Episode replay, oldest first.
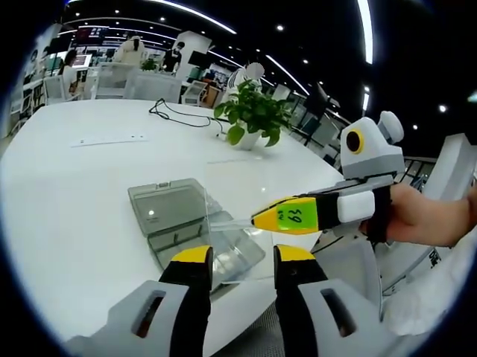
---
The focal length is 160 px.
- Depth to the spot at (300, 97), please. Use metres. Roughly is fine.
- Depth: 4.84 m.
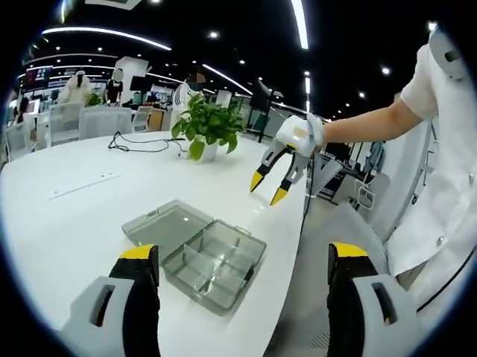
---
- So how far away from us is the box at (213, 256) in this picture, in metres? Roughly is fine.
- Somewhere near 0.27 m.
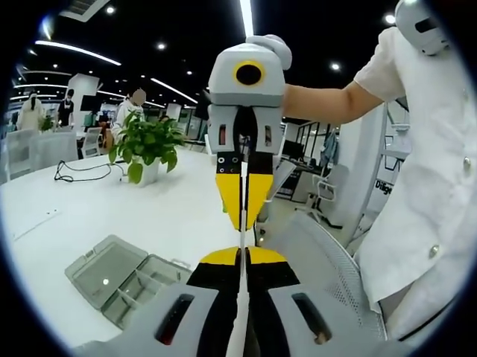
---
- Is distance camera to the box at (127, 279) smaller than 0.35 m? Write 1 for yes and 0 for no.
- 1
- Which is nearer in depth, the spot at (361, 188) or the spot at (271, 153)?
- The spot at (271, 153) is closer to the camera.
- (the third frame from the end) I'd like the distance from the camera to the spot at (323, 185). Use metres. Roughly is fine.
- Its depth is about 0.84 m.
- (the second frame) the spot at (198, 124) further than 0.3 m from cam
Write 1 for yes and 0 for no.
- 1
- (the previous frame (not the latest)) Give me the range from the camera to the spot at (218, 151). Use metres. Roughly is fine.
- It's 0.98 m away.
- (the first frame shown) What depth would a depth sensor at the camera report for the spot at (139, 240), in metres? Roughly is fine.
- I'd estimate 0.21 m.
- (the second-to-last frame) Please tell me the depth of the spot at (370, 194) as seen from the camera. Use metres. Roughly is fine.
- Around 1.88 m.
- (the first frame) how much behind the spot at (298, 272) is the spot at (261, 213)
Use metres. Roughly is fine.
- 0.04 m, approximately.
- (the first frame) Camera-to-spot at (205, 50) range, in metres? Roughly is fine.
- Looks like 3.81 m.
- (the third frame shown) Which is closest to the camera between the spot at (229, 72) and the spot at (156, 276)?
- It looks like the spot at (229, 72) is nearer.
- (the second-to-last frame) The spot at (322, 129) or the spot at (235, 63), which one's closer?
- The spot at (322, 129) is closer.
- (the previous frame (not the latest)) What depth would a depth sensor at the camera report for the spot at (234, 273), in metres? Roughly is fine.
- Roughly 0.24 m from the viewpoint.
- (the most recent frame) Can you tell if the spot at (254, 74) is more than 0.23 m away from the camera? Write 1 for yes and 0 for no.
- 0
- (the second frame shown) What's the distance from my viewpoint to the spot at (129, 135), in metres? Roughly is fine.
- 0.83 m from the camera.
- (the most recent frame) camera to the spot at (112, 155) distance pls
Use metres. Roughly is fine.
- Depth: 0.46 m.
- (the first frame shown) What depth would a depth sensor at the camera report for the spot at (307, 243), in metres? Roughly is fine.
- Looks like 0.38 m.
